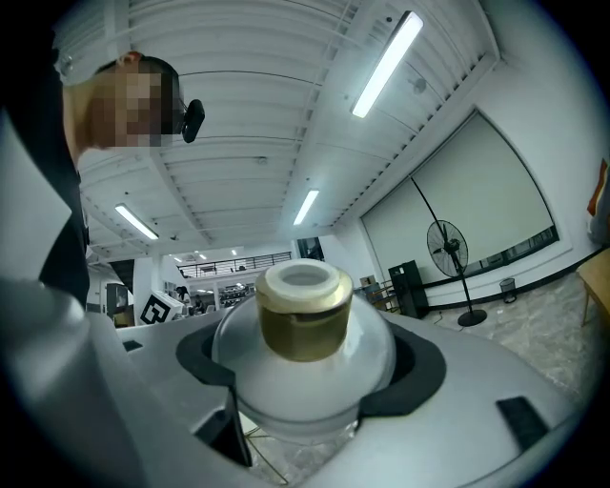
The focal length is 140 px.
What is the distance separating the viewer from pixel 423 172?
2161mm

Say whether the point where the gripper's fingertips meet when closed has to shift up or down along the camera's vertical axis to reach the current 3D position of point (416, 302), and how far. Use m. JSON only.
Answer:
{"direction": "down", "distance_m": 1.046}

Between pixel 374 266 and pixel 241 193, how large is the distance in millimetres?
3472

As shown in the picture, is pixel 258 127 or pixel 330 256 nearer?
pixel 258 127

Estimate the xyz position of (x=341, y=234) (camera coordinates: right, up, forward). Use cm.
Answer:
(119.9, 20.2, 464.9)

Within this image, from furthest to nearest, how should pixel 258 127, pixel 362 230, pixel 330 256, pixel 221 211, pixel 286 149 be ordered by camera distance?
pixel 330 256
pixel 362 230
pixel 221 211
pixel 286 149
pixel 258 127

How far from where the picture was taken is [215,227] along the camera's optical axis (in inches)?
125.91

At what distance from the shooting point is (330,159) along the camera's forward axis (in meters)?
2.19

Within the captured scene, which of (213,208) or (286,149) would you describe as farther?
(213,208)

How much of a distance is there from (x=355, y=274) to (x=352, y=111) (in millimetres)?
4029

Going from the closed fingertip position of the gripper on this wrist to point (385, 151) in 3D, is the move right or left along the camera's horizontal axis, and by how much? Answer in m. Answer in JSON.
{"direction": "right", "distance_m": 1.463}

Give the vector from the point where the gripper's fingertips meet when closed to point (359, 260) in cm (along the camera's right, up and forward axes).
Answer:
(157.9, -51.1, 387.8)

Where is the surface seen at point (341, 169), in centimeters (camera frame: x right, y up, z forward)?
(67.3, 132.4, 245.7)

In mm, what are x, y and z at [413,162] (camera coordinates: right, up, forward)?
(2007, 1462, 2122)

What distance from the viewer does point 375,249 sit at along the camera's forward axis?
363.5cm

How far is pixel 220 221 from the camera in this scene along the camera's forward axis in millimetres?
3038

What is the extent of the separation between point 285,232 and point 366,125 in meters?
3.38

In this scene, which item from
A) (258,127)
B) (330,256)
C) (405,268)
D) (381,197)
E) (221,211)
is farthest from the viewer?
(330,256)

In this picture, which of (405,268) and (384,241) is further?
(384,241)

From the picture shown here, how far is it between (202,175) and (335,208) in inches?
123.97

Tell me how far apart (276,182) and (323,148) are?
3.189ft

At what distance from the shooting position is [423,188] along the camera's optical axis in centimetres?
223.6

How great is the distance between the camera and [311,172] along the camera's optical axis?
7.842ft

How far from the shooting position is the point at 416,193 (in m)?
2.38

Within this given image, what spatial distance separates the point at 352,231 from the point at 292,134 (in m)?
3.17

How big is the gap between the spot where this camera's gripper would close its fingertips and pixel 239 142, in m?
2.08

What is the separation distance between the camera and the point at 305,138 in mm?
1664
